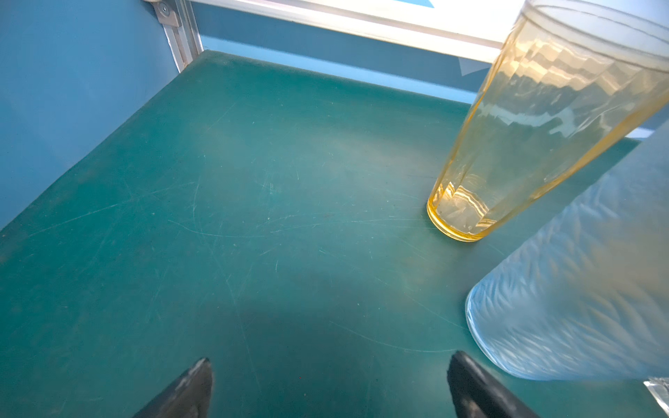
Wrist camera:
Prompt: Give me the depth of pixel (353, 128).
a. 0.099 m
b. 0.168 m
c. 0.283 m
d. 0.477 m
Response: c.

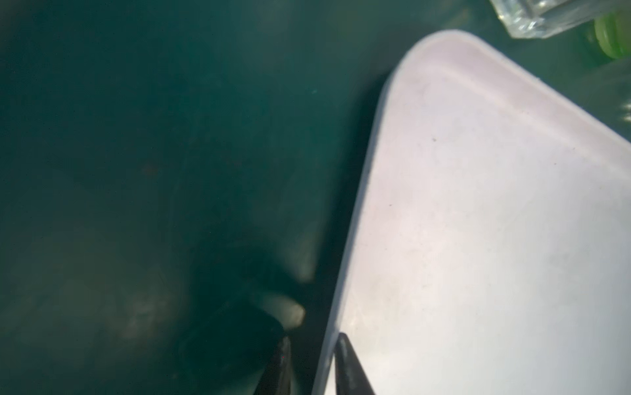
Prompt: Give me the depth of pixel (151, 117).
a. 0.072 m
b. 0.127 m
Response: a.

